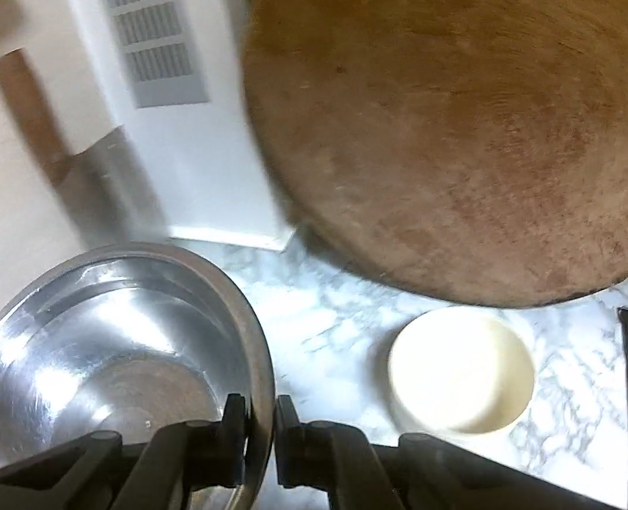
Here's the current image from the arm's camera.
Range to the small cream ceramic bowl at column 461, row 372? A rough figure will do. Use a full sentence. -> The range from the camera to the small cream ceramic bowl at column 461, row 372 is 350 mm.
Checking: how far is point column 67, row 212 from my camera right now? A rough figure will do. Use a full sentence. -> Point column 67, row 212 has a depth from the camera of 331 mm.
How far back from the lens is point column 131, row 93? A rough figure will do. Use a full sentence. -> Point column 131, row 93 appears at a camera distance of 353 mm.
Which one is more distant from the lens: point column 244, row 257 or point column 253, row 99? Use a full sentence. -> When point column 244, row 257 and point column 253, row 99 are compared by camera distance, the farther is point column 244, row 257.
